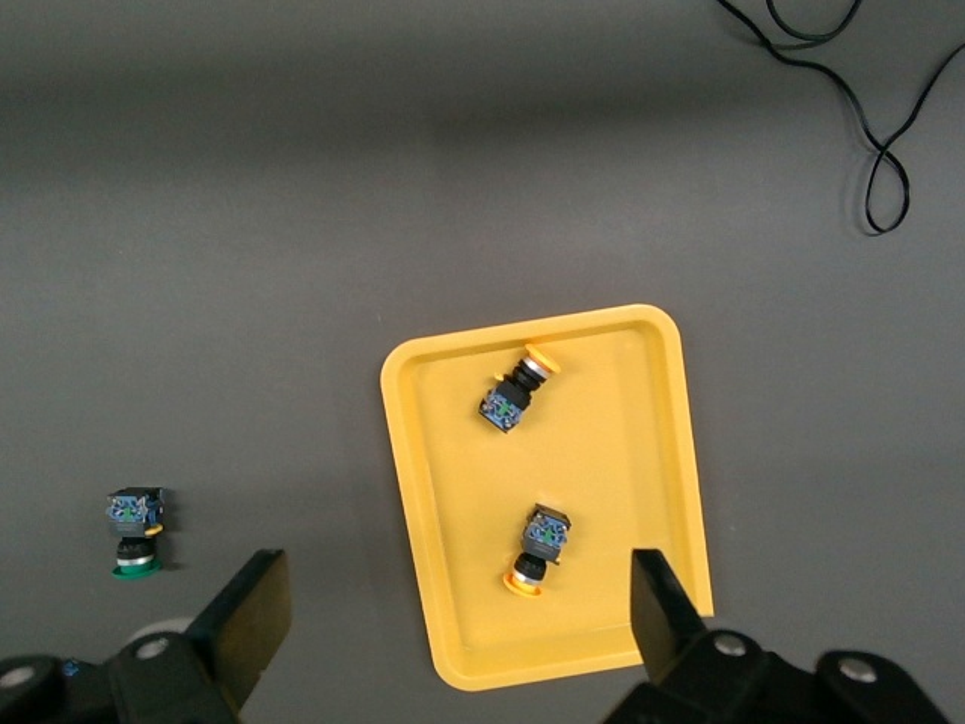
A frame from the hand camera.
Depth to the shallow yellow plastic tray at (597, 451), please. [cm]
54.6
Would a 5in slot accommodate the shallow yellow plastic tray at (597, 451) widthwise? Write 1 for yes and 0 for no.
0
